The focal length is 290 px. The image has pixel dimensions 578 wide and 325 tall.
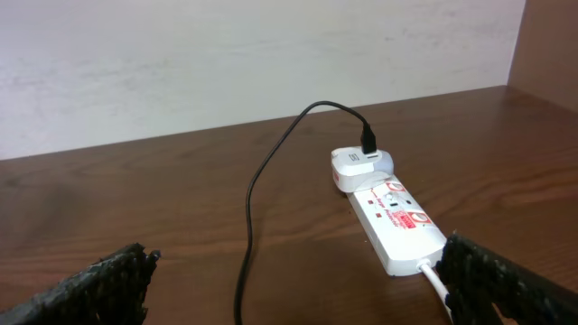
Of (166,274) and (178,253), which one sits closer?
(166,274)

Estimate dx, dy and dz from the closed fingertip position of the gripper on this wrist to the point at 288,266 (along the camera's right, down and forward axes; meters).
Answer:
(0.003, 0.073, 0.202)

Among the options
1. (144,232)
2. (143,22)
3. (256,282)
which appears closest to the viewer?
(256,282)

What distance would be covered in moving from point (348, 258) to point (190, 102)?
442 millimetres

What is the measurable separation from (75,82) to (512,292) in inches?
26.40

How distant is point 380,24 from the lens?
21.94 inches

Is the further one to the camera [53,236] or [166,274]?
[53,236]

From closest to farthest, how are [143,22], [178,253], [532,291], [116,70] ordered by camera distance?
[532,291] < [178,253] < [143,22] < [116,70]

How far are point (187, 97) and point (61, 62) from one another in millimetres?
221

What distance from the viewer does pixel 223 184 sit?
1.434ft

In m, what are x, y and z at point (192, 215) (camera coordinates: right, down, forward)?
(-0.123, 0.071, 0.385)

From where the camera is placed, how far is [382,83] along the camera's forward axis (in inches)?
24.24

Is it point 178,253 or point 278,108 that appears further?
point 278,108

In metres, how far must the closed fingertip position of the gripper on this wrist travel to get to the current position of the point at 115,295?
0.048

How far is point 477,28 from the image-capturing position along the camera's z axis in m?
0.582

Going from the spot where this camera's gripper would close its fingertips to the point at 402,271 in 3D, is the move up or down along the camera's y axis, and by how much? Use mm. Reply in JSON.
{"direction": "down", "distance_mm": 66}

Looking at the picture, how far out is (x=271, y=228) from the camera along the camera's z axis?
34.7 cm

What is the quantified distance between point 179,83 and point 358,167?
0.400 meters

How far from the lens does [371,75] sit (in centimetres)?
60.5

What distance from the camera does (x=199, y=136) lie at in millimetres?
592

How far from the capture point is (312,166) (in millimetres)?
452

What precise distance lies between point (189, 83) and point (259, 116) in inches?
6.04

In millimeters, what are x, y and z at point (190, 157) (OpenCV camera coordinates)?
(-171, -6, 521)

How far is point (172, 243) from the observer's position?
345 mm

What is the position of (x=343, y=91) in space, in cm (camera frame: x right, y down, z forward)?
(12.0, -14.5, 61.4)

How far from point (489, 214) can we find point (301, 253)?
21.7 centimetres

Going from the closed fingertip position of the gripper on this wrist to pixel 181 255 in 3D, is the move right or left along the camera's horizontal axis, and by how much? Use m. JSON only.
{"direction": "left", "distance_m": 0.117}
